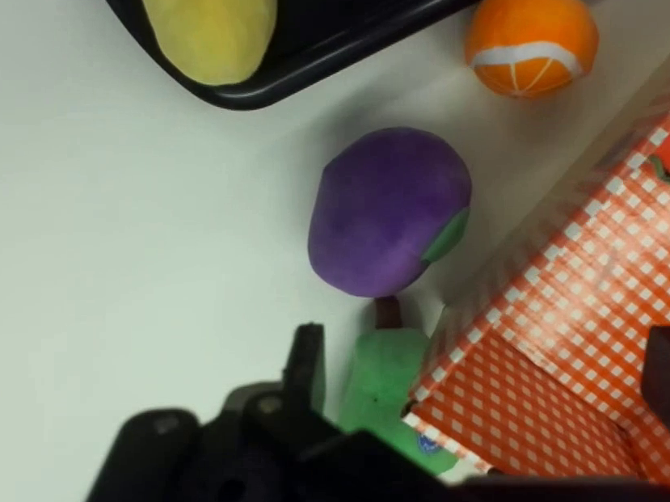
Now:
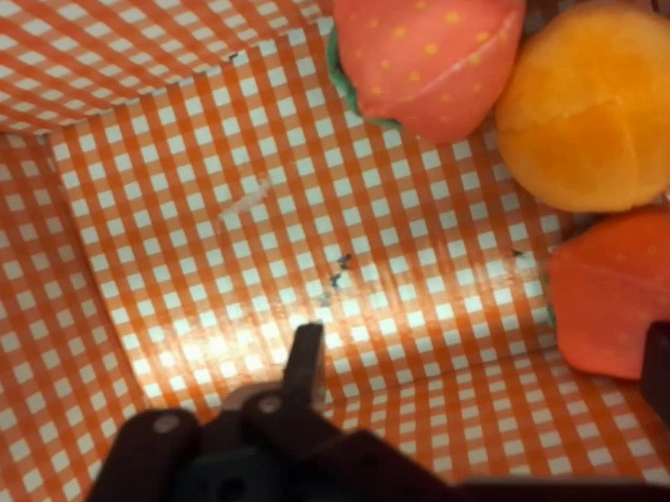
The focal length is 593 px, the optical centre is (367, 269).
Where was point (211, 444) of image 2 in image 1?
on the gripper
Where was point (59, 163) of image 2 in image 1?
hidden
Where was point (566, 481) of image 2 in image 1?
on the gripper
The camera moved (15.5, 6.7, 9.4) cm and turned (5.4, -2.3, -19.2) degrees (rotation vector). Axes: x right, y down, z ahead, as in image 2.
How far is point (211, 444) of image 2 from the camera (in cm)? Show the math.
Match in image 1: it moves with the camera, so can't triangulate
Estimated depth ≈ 11.2 cm
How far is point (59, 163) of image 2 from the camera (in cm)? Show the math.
Match in image 1: hidden, so can't triangulate
Estimated depth ≈ 22.9 cm
